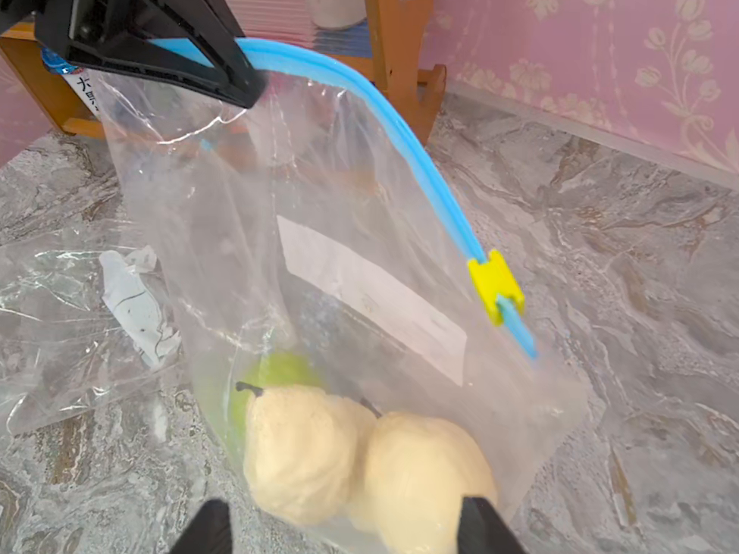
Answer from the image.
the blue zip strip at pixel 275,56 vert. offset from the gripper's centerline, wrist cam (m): 0.06 up
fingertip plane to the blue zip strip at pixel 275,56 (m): 0.14
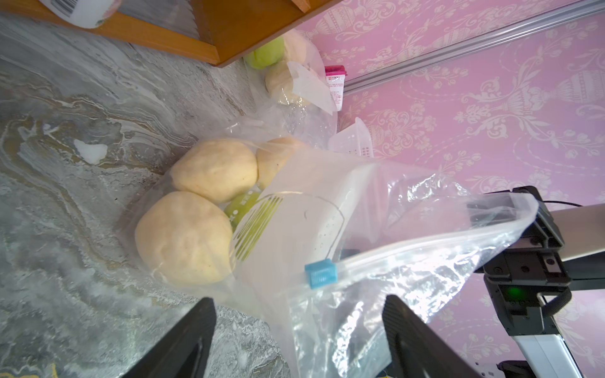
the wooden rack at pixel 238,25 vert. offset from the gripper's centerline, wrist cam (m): 0.13 up
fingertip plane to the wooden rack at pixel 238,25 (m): 0.25
